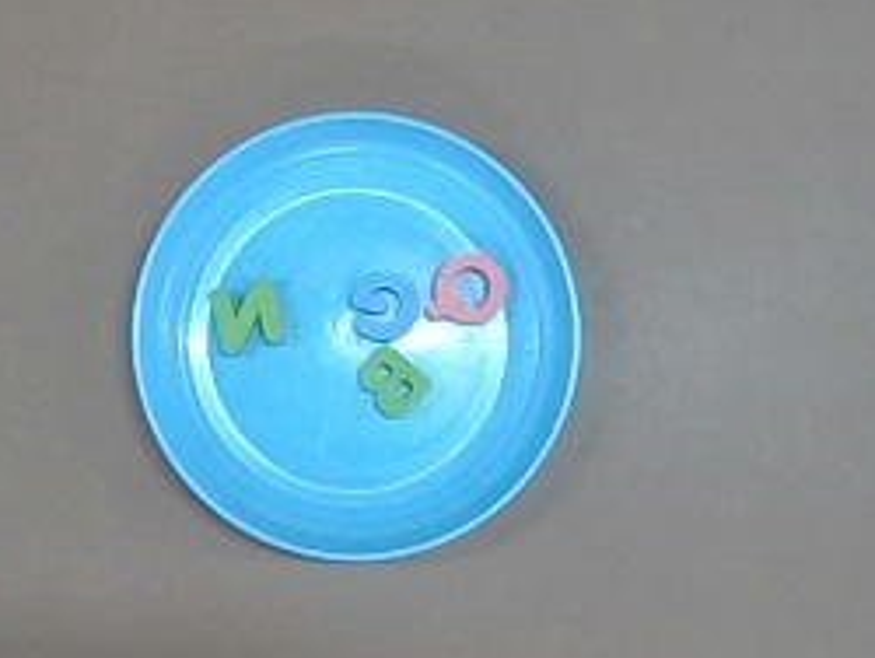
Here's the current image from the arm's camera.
Prompt: Grasp planning: width of the blue plate? A rough figure will do.
Response: about 20 centimeters

Prompt: The blue plate is how far from the camera? A rough figure will do.
Response: about 62 centimeters

